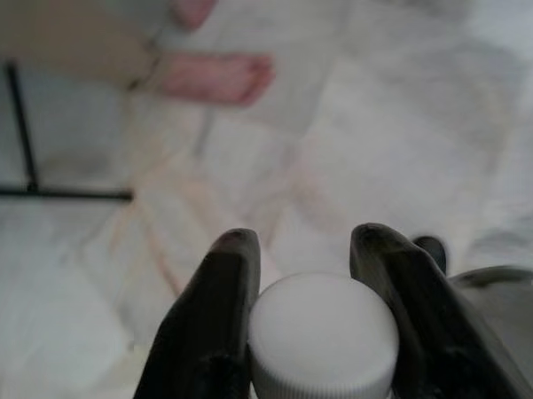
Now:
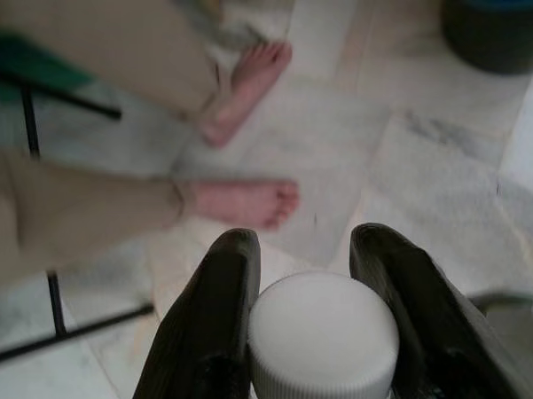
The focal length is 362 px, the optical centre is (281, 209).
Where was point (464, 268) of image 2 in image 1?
[434, 121]
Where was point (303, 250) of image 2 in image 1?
[278, 120]
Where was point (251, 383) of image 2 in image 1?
on the gripper
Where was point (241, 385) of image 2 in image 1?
on the gripper
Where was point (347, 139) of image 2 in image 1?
[317, 12]
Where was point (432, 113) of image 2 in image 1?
out of view
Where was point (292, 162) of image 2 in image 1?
[265, 39]
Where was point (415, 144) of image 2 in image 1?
[383, 11]
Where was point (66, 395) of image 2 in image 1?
[49, 291]
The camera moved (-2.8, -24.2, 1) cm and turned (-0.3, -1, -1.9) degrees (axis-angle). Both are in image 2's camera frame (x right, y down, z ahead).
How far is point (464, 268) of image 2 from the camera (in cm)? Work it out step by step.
Match in image 1: (434, 121)
Lens distortion: small
Corrected for the turn = (434, 121) rotated by (0.3, 1, 1.9) degrees = (445, 124)
Disparity in y = 124 - 268 = -144 px
Pixels from centre = 124 - 209 = -85 px
Depth = (focal length · move down - pixels from centre · move ahead) / disparity = (362 · (-24.2) - (-85) · 1) / (-144) = (-8760.4 - (-85)) / (-144) = -8675.4 / (-144) = 60.2 cm
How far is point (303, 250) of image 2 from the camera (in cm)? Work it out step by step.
Match in image 1: (278, 120)
Lens distortion: small
Corrected for the turn = (278, 120) rotated by (0.3, 1, 1.9) degrees = (287, 118)
Disparity in y = 118 - 250 = -132 px
Pixels from centre = 118 - 209 = -91 px
Depth = (focal length · move down - pixels from centre · move ahead) / disparity = (362 · (-24.2) - (-91) · 1) / (-132) = (-8760.4 - (-91)) / (-132) = -8669.4 / (-132) = 65.7 cm
